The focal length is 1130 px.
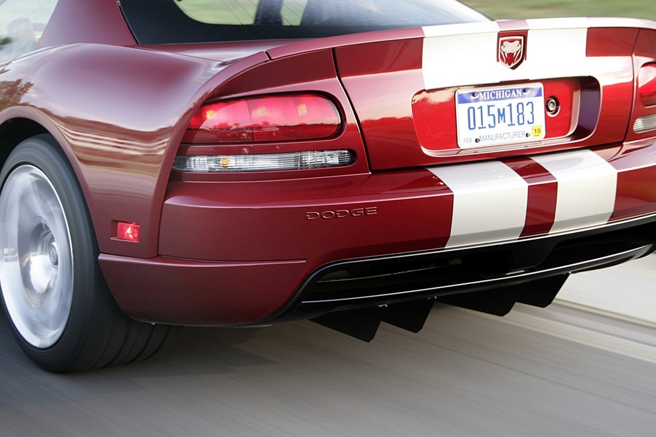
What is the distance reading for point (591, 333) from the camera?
377 cm

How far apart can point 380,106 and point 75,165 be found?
0.88m

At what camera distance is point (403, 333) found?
12.4 feet

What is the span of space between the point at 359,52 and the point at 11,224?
1307 mm

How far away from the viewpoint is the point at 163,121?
289 centimetres

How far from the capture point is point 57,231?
330 cm

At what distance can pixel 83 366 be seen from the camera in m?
3.26

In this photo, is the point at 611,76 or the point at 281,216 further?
the point at 611,76

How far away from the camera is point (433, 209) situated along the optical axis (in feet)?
9.54

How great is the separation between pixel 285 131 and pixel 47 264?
1.00m

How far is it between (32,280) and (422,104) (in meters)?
1.35

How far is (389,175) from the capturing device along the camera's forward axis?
2926 mm

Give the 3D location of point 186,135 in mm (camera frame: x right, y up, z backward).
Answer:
(-360, 210, -2855)

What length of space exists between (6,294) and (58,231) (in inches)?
15.0

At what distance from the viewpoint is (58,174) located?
10.5 feet

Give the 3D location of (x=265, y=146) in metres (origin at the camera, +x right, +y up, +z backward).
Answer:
(-0.16, 0.18, -2.84)

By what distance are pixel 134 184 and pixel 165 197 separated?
0.36 ft

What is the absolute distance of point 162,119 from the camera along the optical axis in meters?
2.90

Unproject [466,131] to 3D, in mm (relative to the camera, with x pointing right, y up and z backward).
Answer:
(365, 233, -3060)
